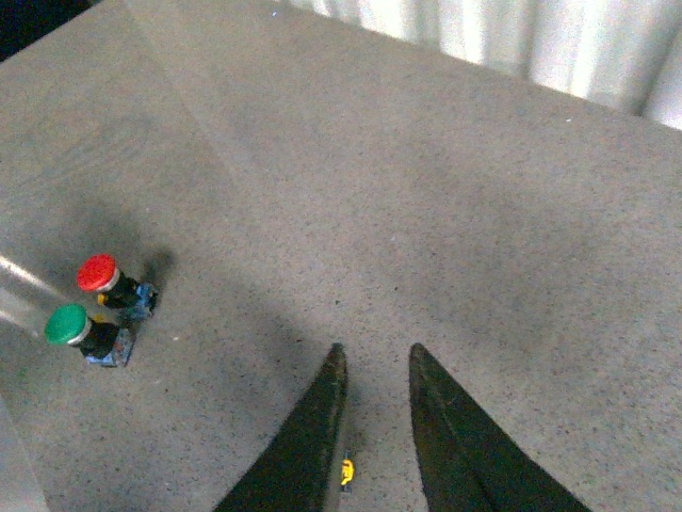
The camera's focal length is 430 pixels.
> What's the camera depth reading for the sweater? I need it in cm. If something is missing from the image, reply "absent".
absent
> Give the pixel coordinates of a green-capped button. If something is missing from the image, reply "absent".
(67, 324)
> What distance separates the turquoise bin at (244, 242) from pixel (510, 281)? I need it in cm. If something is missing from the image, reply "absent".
absent
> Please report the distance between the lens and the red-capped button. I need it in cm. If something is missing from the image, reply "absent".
37.8 cm
